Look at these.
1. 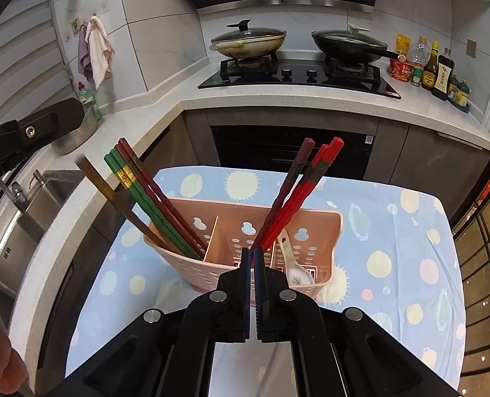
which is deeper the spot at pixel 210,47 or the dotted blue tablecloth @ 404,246 spot at pixel 210,47
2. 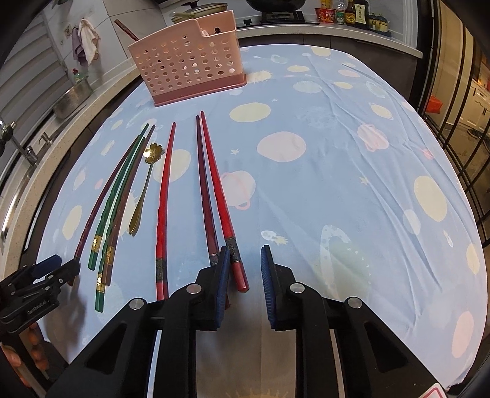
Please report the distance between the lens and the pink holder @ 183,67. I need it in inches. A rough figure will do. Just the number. 10
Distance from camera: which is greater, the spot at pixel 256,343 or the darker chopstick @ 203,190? darker chopstick @ 203,190
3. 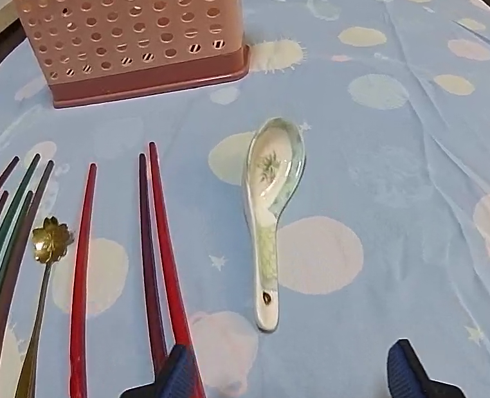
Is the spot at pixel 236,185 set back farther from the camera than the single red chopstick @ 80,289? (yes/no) Yes.
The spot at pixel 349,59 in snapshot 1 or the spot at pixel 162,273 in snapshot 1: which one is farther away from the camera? spot at pixel 349,59 in snapshot 1
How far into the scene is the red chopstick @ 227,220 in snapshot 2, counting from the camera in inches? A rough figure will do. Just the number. 6
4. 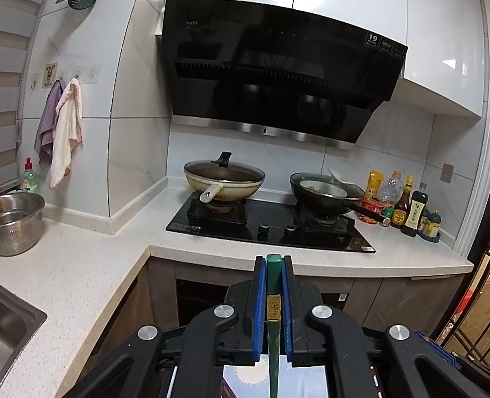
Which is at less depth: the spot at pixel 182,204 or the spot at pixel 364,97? spot at pixel 364,97
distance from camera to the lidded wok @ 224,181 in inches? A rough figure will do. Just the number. 33
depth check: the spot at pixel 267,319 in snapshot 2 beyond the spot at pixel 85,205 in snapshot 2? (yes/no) No.
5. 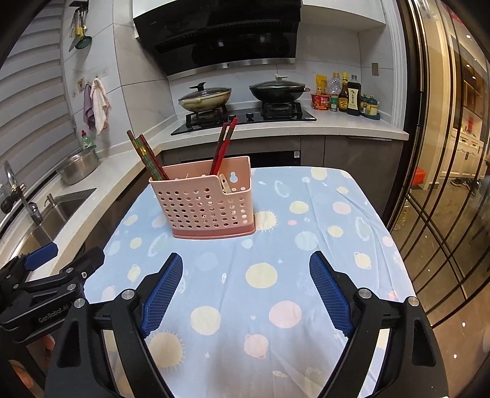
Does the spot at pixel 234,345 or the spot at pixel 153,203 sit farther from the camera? spot at pixel 153,203
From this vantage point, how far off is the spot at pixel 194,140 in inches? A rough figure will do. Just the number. 32
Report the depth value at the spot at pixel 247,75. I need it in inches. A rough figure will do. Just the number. 43
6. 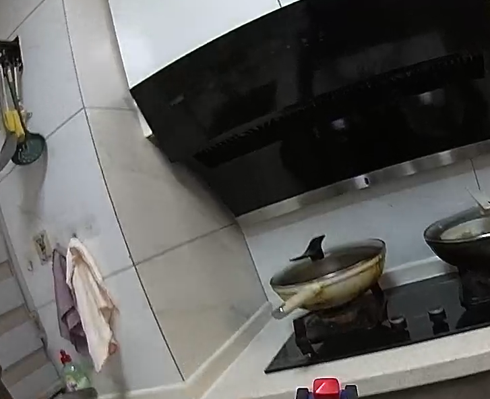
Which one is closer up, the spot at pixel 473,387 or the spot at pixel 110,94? spot at pixel 473,387
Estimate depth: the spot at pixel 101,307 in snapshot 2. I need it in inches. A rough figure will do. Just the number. 5
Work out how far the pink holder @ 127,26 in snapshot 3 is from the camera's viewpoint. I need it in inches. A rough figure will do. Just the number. 11
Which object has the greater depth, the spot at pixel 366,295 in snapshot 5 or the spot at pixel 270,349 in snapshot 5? spot at pixel 270,349 in snapshot 5
